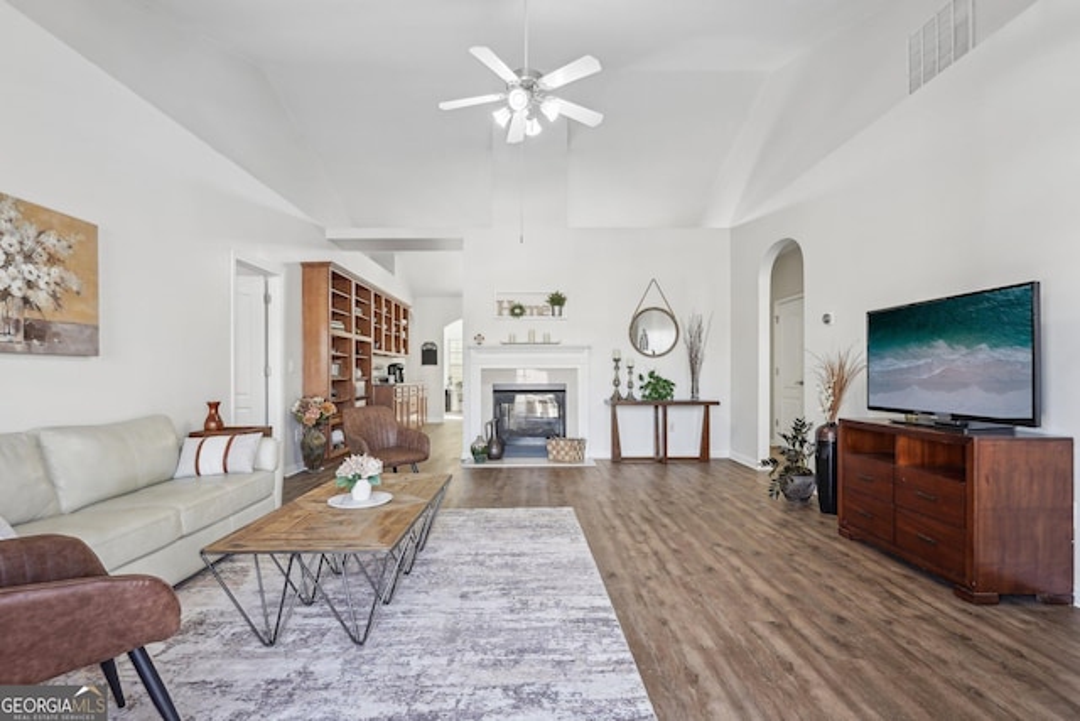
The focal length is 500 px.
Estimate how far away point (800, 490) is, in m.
4.14
